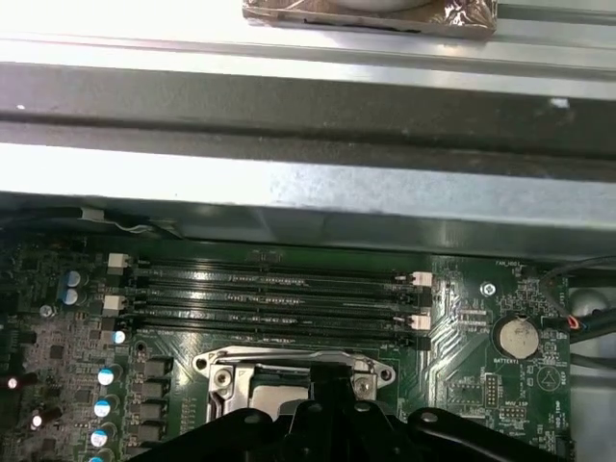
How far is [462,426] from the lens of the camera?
0.10m

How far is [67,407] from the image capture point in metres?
0.19

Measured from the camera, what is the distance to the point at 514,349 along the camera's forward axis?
0.625 feet

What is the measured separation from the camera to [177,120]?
0.05 metres

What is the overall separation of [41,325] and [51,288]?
2.0 centimetres

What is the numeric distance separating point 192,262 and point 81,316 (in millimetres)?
63

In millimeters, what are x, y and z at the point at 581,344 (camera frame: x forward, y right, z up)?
(211, 154, -61)

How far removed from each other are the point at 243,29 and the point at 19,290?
0.655 ft

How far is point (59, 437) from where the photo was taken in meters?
0.19

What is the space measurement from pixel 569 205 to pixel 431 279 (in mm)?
147

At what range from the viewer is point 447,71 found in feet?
0.80

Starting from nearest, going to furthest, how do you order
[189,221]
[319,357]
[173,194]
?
1. [173,194]
2. [189,221]
3. [319,357]

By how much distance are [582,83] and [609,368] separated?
0.17 metres

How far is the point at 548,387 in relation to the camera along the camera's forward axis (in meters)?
0.20

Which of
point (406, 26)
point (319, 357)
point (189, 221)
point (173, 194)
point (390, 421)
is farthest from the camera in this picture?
point (406, 26)

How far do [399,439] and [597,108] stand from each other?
8.3 cm

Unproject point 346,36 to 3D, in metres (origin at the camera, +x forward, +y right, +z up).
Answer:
(0.244, 0.026, 0.128)

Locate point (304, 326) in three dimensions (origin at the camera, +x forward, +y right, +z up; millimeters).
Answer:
(195, -1, -47)

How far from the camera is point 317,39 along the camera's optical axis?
24.2 cm

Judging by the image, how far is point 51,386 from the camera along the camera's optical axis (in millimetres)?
192

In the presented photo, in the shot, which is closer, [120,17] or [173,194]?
[173,194]

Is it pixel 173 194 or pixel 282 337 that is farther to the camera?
pixel 282 337

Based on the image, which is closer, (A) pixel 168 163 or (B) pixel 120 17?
(A) pixel 168 163
